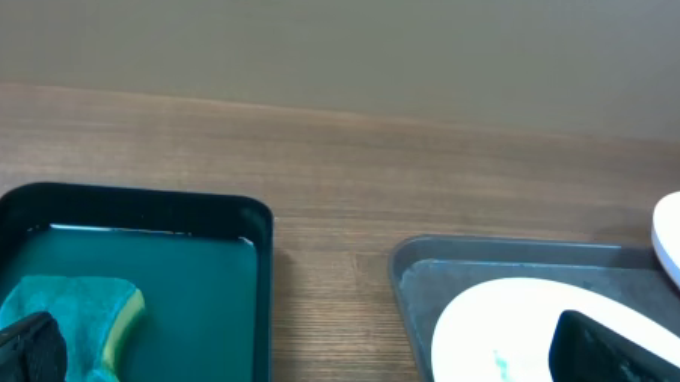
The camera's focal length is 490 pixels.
**Looking at the image, is the green-and-yellow sponge at pixel [94, 305] situated on the gripper's left or right? Answer in JSON.**
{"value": "left"}

**For the tray at pixel [181, 242], what's the left/right correction for the gripper? (in metres) Answer in JSON. Count right as positive.**
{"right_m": -0.10}

**Camera-to-green-and-yellow sponge at pixel [94, 305] range? (in metres) Answer in JSON.**
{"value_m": 0.27}

**distance from camera to the tray at pixel [181, 242]? (in metres) Answer in JSON.**
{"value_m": 0.37}

